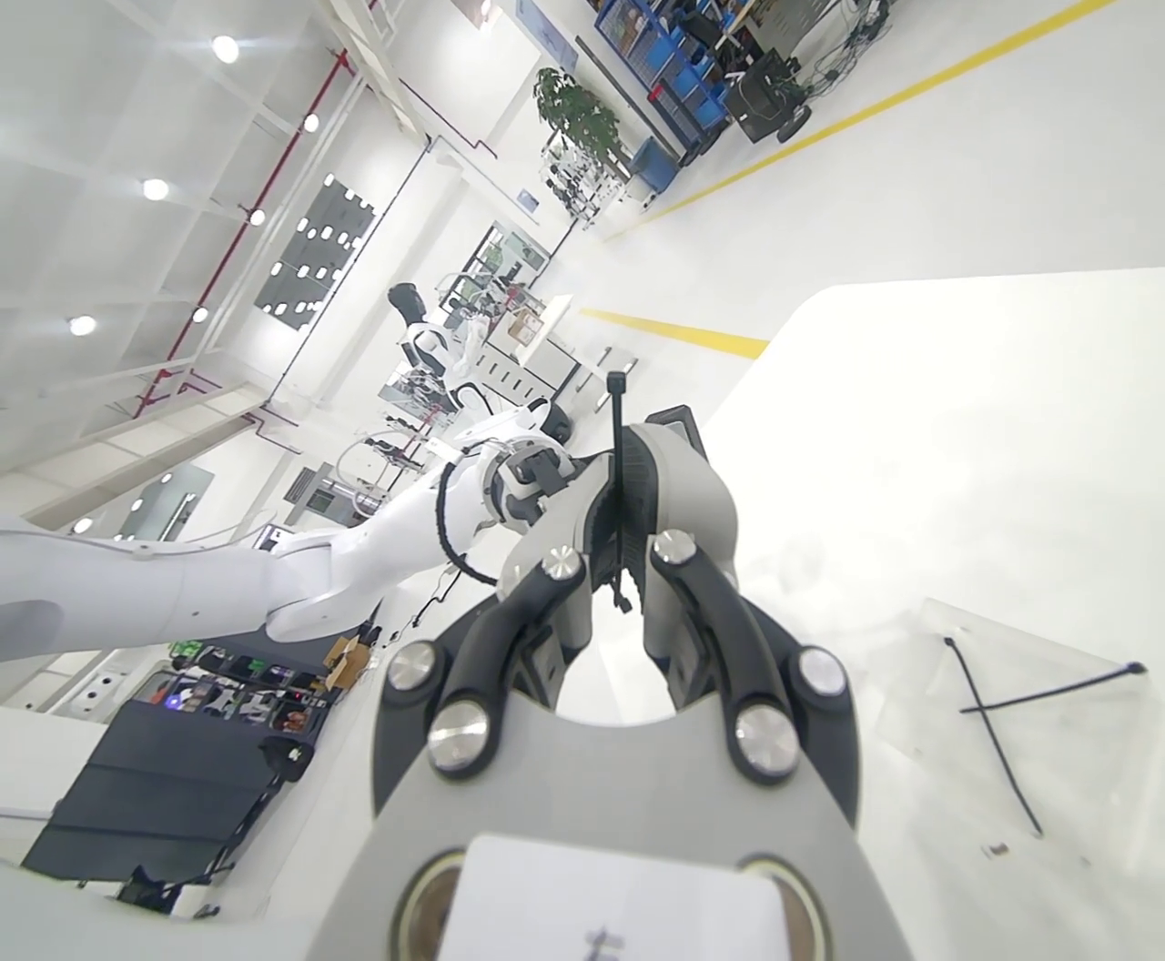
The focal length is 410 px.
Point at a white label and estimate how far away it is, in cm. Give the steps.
Pixel: (528, 899)
Edges: (455, 897), (780, 897)
Size in pixels = 780 - 455 = 325 px
True size ~ 3.5 cm
Distance = focal length * true size / size in pixels = 410 * 3.5 / 325 = 4.4 cm
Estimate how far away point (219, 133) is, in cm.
445.9
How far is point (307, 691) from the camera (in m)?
3.988
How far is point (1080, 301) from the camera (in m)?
0.332
